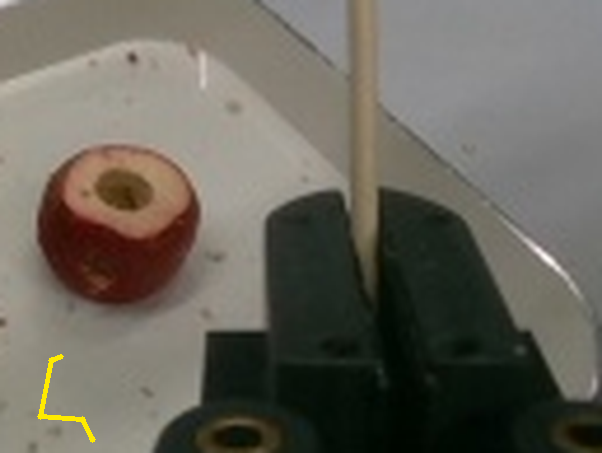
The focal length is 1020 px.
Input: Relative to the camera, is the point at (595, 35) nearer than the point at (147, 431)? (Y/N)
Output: N
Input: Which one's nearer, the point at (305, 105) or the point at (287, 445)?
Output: It looks like the point at (287, 445) is nearer.
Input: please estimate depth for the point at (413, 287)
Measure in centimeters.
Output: Roughly 8.6 cm from the viewpoint.
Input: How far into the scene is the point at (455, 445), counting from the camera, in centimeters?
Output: Depth: 7.6 cm.
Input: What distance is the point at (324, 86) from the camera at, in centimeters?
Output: I'd estimate 24.0 cm.
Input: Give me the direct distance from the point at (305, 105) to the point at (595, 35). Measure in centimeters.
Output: It's about 11.8 cm.
